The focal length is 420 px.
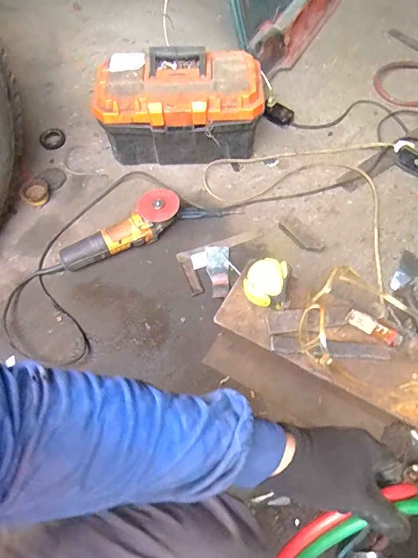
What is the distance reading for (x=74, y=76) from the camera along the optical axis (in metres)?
1.266

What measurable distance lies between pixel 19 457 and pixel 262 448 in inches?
7.60

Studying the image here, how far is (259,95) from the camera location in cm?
95.3

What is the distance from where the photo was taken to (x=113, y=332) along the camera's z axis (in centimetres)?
87.9

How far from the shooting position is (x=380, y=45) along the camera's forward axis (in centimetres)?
136.1

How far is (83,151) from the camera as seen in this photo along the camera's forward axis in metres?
1.140

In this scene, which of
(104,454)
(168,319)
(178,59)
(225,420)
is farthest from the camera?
(178,59)

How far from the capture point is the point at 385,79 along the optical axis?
1.258 meters

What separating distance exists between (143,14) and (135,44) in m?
0.133

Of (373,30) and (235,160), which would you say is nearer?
(235,160)

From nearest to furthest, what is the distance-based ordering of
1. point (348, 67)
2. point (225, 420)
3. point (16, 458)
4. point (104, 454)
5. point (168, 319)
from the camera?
point (16, 458) → point (104, 454) → point (225, 420) → point (168, 319) → point (348, 67)

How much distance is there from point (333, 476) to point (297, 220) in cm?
69.1

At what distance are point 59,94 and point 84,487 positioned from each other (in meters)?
1.218

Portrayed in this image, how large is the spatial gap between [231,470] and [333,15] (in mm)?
1598

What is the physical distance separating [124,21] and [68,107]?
47.6 centimetres

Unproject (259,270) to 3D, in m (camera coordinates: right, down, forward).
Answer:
(0.072, -0.012, 0.594)

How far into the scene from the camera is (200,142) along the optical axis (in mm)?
1020

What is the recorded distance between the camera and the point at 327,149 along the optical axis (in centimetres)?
112.6

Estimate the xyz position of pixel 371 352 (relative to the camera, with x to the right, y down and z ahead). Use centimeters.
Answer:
(22.4, 10.2, 57.4)

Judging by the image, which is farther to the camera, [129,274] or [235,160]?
[235,160]

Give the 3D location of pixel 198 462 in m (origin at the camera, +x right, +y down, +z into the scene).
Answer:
(-0.009, 0.156, 0.353)

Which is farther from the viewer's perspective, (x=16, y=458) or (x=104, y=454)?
(x=104, y=454)

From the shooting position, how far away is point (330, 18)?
4.724ft
